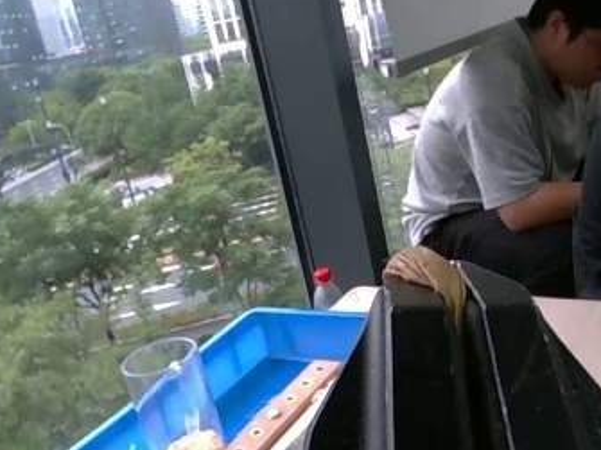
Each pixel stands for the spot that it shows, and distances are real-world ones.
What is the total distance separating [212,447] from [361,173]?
0.96m

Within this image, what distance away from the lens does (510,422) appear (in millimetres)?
63

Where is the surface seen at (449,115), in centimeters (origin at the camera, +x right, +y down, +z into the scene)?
(30.6, -22.5, 144.4)

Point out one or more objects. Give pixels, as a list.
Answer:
- brown cord [431,273]

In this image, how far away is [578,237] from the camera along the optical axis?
3.258ft

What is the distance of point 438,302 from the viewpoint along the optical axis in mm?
81

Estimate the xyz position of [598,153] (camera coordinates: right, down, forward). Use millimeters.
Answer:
(406, -99, 932)

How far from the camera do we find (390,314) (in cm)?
7.8

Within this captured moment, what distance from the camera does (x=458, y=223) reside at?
1518mm

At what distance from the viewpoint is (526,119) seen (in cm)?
134.9

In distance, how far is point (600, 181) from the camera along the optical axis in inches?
36.73

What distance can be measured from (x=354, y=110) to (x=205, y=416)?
973 millimetres

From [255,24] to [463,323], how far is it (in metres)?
1.49

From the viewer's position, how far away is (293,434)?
1.808 ft
